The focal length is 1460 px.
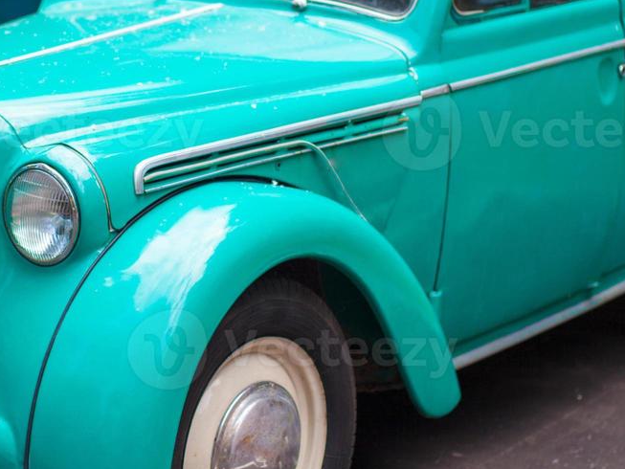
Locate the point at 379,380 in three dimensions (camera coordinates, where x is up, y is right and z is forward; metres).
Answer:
(-0.40, 0.18, 4.07)

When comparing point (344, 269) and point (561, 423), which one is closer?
point (344, 269)

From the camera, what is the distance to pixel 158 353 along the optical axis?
125 inches

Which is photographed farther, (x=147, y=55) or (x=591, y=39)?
(x=591, y=39)

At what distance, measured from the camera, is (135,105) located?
11.6ft

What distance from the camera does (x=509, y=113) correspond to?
14.2 feet

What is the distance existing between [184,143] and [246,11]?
94 centimetres

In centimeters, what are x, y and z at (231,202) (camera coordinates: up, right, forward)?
(8, -19, 342)

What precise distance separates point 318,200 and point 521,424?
1.54 m

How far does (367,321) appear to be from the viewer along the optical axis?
3.91 metres

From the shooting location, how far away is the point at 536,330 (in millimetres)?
4679

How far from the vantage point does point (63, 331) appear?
321cm

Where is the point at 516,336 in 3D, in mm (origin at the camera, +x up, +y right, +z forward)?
(-313, 628, 4586)

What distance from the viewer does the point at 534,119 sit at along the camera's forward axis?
174 inches

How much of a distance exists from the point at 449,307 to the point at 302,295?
0.76 metres

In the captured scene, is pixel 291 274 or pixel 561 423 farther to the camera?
pixel 561 423

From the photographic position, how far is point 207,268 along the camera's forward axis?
3258mm

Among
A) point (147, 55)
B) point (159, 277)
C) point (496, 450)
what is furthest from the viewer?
point (496, 450)

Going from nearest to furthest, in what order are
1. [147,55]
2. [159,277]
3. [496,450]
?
[159,277] → [147,55] → [496,450]

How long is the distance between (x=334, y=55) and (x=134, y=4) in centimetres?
82

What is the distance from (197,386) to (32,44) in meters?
1.25

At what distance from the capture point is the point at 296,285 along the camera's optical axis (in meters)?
3.62

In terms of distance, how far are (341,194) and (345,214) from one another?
0.22 meters
